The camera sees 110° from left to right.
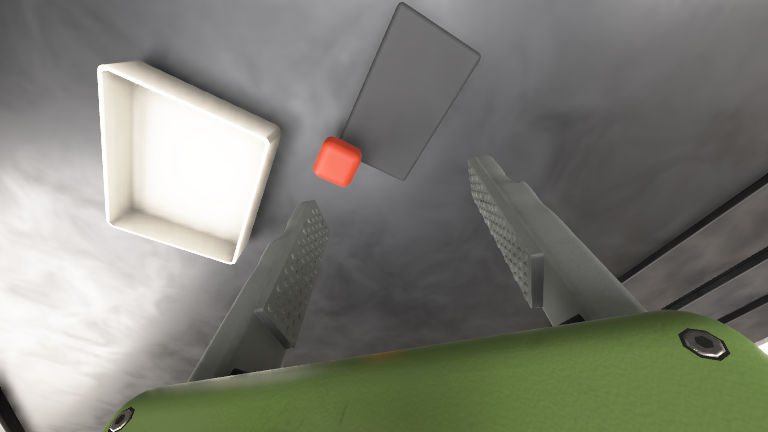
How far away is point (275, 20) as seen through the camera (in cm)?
16.9

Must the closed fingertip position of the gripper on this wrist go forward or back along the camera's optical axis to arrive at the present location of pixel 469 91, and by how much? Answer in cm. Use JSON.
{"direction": "forward", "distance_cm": 4.7}

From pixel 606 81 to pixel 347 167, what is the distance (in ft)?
0.620

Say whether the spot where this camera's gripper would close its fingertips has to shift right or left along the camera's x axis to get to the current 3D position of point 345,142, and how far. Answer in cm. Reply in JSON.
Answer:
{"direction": "left", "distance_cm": 3.1}

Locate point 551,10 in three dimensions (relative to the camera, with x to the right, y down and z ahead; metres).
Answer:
(0.103, -0.126, 0.167)

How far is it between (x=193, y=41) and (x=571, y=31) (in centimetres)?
24.1

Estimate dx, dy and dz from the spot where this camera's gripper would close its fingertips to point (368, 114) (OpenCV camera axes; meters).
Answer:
(-0.015, -0.059, 0.044)

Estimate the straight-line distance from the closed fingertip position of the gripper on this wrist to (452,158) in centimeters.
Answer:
9.7

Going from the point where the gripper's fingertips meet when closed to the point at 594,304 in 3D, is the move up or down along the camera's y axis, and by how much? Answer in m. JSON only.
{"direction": "down", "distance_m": 0.030}

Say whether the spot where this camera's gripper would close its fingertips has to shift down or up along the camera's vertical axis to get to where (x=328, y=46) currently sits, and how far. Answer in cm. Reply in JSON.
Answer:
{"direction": "up", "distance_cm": 9.8}

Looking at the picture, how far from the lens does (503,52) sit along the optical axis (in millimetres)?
179

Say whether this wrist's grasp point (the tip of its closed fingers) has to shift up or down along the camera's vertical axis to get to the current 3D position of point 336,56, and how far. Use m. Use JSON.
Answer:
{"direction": "up", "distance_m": 0.093}

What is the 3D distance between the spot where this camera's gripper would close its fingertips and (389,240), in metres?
0.128

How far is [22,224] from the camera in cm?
25.5

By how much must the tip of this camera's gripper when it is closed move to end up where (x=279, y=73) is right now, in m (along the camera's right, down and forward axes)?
(-0.076, -0.085, 0.040)

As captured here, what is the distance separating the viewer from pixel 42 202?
24.1 cm

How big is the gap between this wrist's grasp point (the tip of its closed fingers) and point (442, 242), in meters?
0.141

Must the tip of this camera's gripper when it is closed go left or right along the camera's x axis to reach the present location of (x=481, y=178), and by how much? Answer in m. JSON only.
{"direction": "right", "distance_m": 0.035}

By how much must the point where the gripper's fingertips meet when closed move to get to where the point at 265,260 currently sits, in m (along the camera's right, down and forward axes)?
(-0.051, 0.029, -0.039)

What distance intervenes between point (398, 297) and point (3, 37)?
360 millimetres
